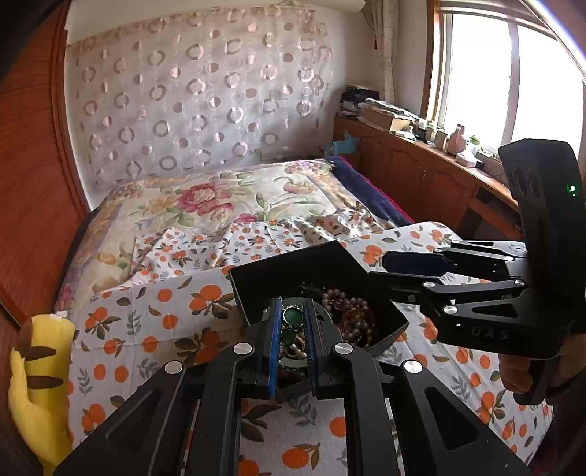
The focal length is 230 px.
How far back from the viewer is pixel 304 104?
1.730 metres

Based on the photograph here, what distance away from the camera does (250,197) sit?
3.241ft

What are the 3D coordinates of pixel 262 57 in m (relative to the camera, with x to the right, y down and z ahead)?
(-0.248, -1.576, 1.340)

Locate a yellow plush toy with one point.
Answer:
(37,366)

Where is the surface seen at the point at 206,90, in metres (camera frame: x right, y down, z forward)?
(-0.694, -1.266, 1.381)

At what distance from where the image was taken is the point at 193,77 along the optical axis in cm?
126.4

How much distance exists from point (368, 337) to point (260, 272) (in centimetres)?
12.9

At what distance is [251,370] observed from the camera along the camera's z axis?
0.222 feet

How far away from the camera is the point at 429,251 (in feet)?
1.103

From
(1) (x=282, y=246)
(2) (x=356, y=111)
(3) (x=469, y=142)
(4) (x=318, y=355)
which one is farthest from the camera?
(2) (x=356, y=111)

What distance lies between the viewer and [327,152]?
1.757 metres

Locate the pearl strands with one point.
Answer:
(352, 304)

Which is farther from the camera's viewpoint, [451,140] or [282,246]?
[451,140]

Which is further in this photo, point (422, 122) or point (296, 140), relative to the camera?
point (296, 140)

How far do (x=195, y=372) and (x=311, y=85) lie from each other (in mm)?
2183

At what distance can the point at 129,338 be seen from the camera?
19.7 centimetres

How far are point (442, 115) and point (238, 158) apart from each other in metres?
1.877

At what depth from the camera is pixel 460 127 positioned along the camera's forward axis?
3.404 ft

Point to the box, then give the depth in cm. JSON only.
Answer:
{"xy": [293, 267], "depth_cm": 24.4}

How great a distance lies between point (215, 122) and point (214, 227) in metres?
1.298
